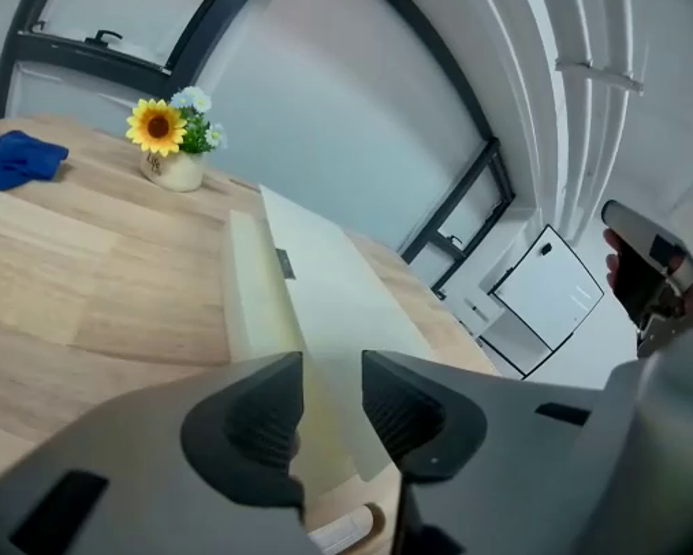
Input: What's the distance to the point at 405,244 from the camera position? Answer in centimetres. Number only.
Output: 159.4
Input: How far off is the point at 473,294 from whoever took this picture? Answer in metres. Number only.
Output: 1.190
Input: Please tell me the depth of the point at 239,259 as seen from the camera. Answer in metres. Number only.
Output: 0.206
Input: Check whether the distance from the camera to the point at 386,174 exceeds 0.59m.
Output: yep
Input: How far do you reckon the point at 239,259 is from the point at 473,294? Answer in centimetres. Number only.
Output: 134.7
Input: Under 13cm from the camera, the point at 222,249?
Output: nope
